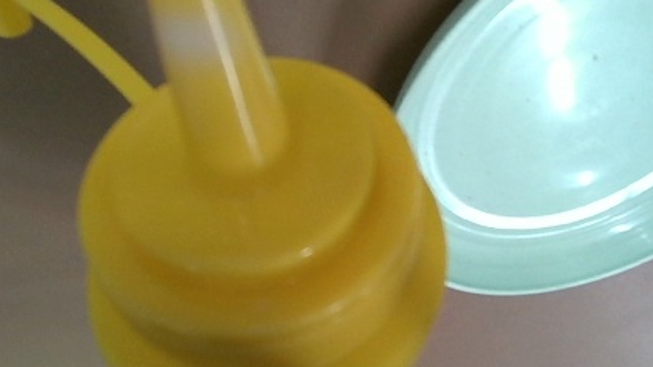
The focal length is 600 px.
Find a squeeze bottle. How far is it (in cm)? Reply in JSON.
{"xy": [261, 224], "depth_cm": 6.8}
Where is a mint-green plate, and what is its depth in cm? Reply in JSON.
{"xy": [644, 68], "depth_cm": 23.6}
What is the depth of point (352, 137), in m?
0.075
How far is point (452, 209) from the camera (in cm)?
26.7
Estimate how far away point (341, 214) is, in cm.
7.0
